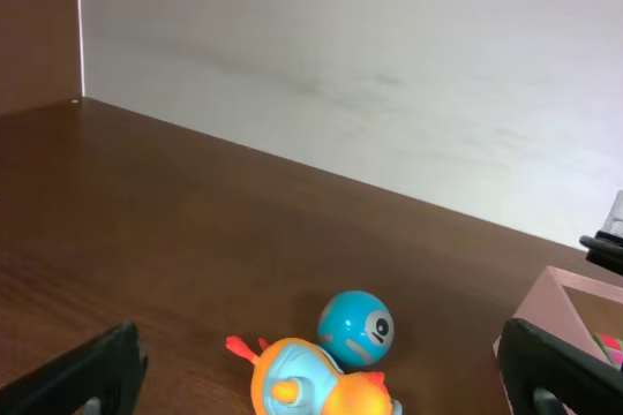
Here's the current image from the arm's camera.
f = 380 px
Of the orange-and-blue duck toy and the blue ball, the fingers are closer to the orange-and-blue duck toy.
